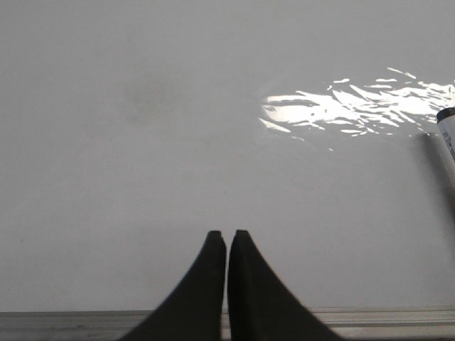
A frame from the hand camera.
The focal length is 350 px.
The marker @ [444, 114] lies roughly 22.4 cm from the fingertips.
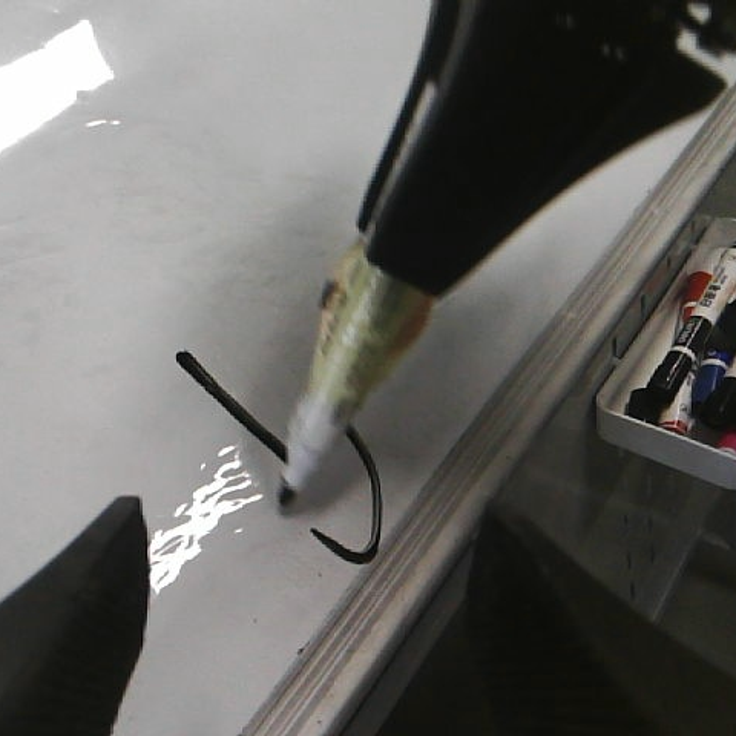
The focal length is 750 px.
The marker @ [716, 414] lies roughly 36.5 cm from the fingertips.
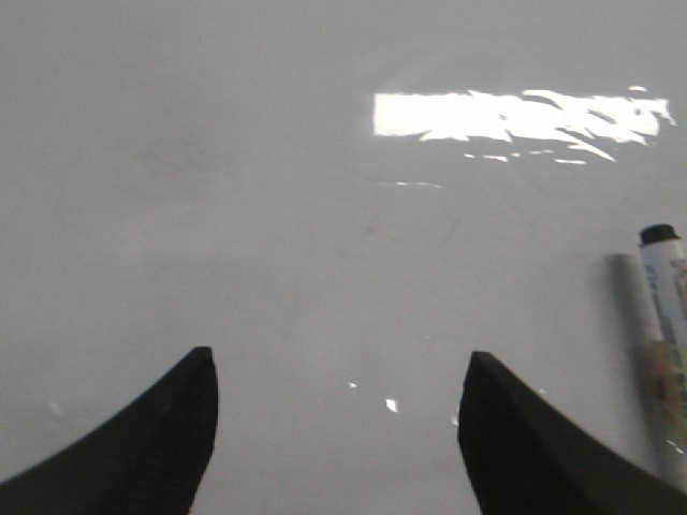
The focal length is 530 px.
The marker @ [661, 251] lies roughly 18.4 cm from the fingertips.
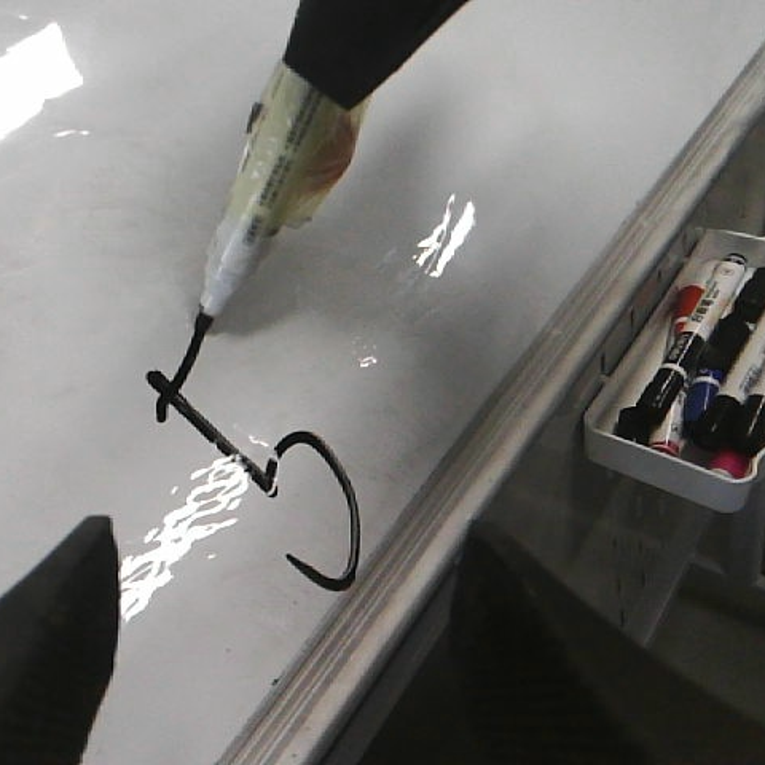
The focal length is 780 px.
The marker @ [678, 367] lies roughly 39.3 cm from the fingertips.
